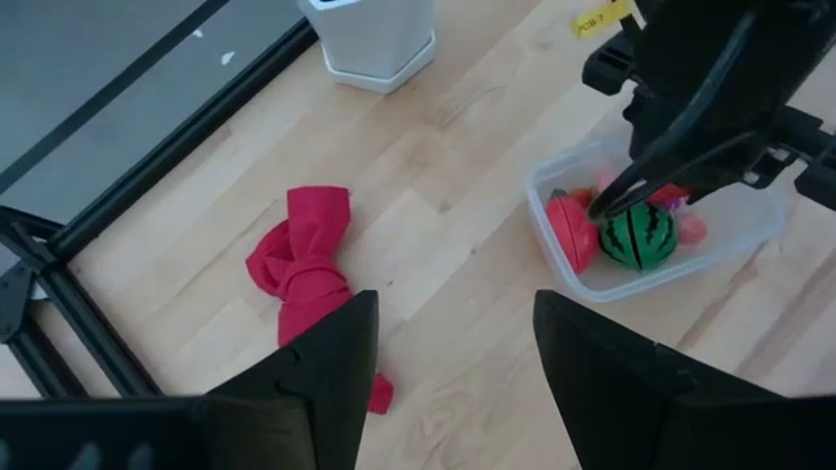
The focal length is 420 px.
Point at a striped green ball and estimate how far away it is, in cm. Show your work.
Location: (636, 235)
Endpoints: (610, 255), (673, 220)
Size in pixels = sqrt((673 - 610)^2 + (255 - 220)^2) = 72 px
Real size ≈ 5.7 cm
Distance = focal length * real size / size in pixels = 420 * 5.7 / 72 = 33.2 cm
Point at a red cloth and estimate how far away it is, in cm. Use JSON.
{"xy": [291, 268], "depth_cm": 36.3}
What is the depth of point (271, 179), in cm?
44.6
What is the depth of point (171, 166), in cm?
45.6
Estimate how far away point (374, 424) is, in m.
0.378
